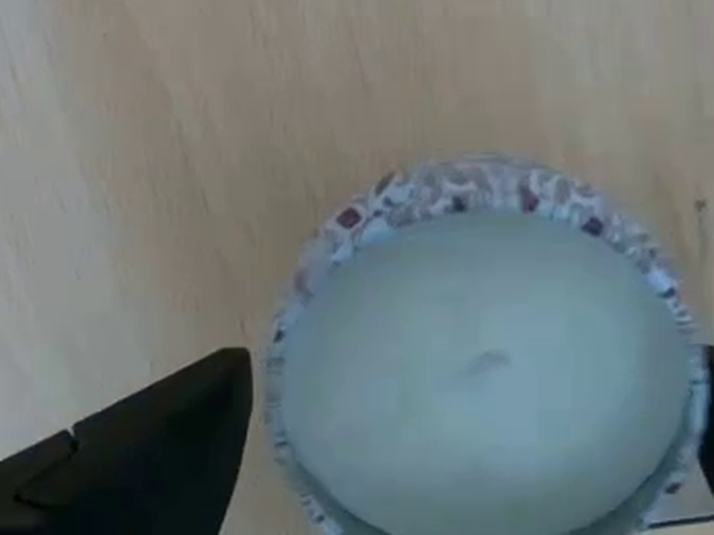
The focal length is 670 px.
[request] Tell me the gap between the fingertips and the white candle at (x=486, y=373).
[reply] 18 mm
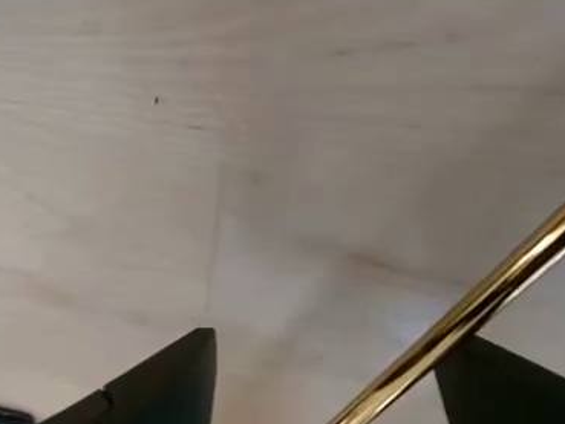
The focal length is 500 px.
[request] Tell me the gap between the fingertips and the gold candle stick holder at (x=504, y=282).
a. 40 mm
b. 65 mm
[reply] a.
